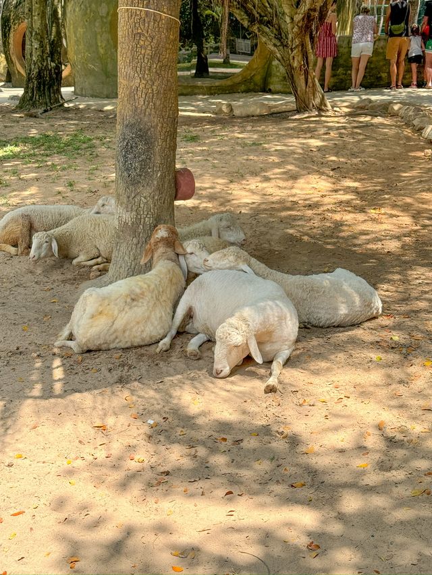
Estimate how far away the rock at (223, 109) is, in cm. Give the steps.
Endpoints: (215, 111), (233, 111)
True size ≈ 35.5 cm
Size in the image = 233 − 215 = 18 px
Focal length ≈ 690 px
Depth = focal length × true size / size in the image = 690 × 35.5 / 18 = 1360.8 cm
